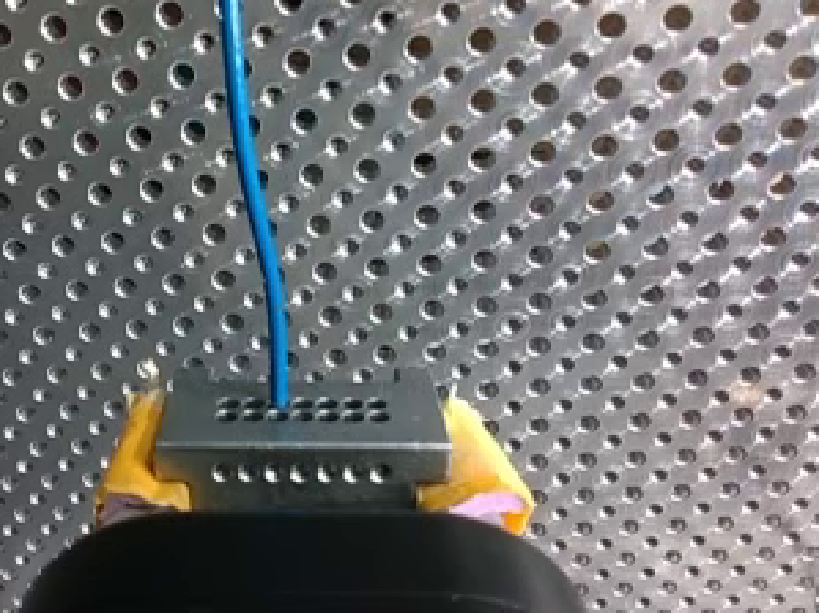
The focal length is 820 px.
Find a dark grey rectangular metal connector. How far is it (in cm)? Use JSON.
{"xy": [341, 452], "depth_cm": 11.9}
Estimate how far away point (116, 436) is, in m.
0.37
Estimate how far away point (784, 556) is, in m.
0.37
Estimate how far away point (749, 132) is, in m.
0.28
